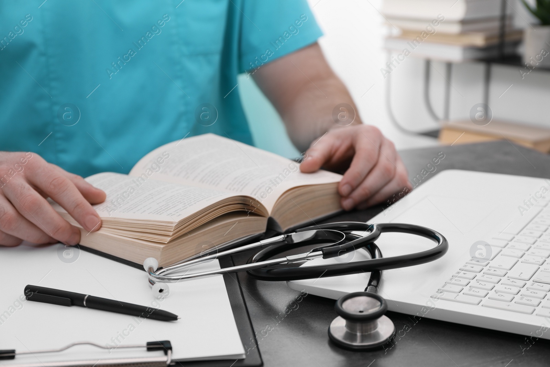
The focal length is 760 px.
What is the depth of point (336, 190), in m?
0.848
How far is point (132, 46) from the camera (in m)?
1.070
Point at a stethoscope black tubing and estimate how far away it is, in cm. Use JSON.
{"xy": [352, 265], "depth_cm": 61.8}
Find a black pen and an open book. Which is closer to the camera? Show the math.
Black pen: at (95, 302), depth ~ 61.6 cm
Open book: at (202, 200), depth ~ 74.6 cm
Depths: 61.6 < 74.6
Closer: black pen
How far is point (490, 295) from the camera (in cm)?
59.7
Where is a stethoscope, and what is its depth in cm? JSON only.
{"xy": [337, 244], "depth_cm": 65.9}
